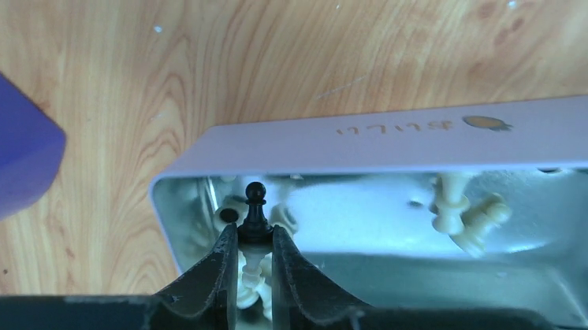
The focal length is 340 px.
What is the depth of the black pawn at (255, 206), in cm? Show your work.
Physical size ≈ 2.4 cm
Endpoints: (255, 182), (255, 243)
Size in pixels = 243 - 182 = 61 px
Depth = focal length × physical size / size in pixels = 340 × 2.4 / 61 = 13.4 cm
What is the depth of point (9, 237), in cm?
26.9
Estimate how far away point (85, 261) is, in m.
0.256
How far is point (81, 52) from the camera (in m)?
0.166
